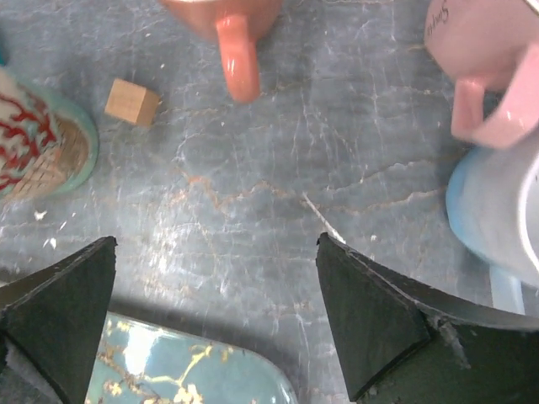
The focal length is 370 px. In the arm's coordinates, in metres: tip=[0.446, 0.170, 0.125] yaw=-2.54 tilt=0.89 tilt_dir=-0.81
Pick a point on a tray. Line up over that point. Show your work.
Tray: at (160, 366)
Spot straight below the gripper: (248, 223)
Offset right in the picture: about -0.067 m
Offset up in the picture: about -0.109 m
Picture right, in the arm's axes = (cos(yaw), sin(yaw)) = (cos(-2.54), sin(-2.54)) = (-0.824, -0.566)
Picture up, in the arm's axes = (-sin(yaw), cos(yaw)) = (0.566, -0.824)
Move = offset right * picture right + offset up * picture up = -0.067 * (-0.824, -0.566) + (-0.109) * (0.566, -0.824) = (-0.006, 0.128) m
Target = tip + move = (0.446, 0.170) + (-0.006, 0.128) = (0.440, 0.298) m
Distance to move = sqrt((-0.006)^2 + 0.128^2) = 0.128 m
Already lined up (within 0.02 m)? 0.128 >= 0.02, so no
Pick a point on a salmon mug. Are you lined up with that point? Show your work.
Salmon mug: at (232, 23)
Spot straight below the gripper: (248, 223)
Offset right in the picture: about 0.003 m
Offset up in the picture: about 0.102 m
Picture right, in the arm's axes = (cos(yaw), sin(yaw)) = (cos(-2.54), sin(-2.54)) = (-0.824, -0.566)
Picture up, in the arm's axes = (-sin(yaw), cos(yaw)) = (0.566, -0.824)
Move = offset right * picture right + offset up * picture up = 0.003 * (-0.824, -0.566) + 0.102 * (0.566, -0.824) = (0.055, -0.086) m
Target = tip + move = (0.446, 0.170) + (0.055, -0.086) = (0.501, 0.084) m
Distance to move = sqrt(0.055^2 + (-0.086)^2) = 0.102 m
Lined up (within 0.02 m)? 0.102 >= 0.02, so no
